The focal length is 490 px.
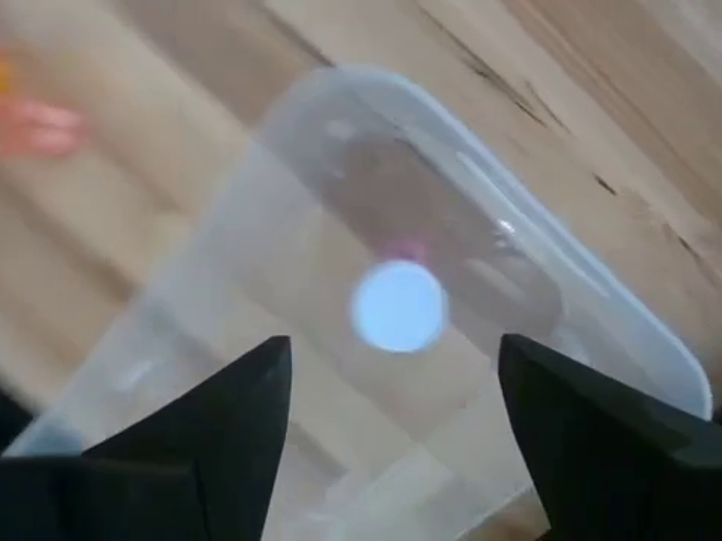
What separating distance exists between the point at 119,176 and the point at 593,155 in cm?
20.2

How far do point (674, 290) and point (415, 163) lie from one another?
4.58 inches

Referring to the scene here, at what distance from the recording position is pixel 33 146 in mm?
223

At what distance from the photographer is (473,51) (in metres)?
0.184

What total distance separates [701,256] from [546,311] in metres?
0.062

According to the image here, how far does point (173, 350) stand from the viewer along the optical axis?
242 mm

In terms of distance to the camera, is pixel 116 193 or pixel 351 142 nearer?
pixel 351 142

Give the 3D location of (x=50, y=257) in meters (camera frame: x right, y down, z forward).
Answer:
(-0.154, -0.006, 0.238)

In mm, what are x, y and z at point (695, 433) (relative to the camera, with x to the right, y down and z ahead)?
(43, 21, 63)

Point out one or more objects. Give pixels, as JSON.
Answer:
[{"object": "white-capped pinkish bottle", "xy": [400, 305]}]

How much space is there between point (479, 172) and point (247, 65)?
0.341 feet

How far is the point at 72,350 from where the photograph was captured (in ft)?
0.823

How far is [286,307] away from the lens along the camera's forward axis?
0.226m

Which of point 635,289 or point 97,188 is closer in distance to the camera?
point 635,289

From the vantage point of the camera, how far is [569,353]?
0.689ft

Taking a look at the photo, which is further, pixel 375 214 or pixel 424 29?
pixel 375 214

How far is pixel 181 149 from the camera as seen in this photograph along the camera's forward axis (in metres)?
0.213

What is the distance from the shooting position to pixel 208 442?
0.202 feet
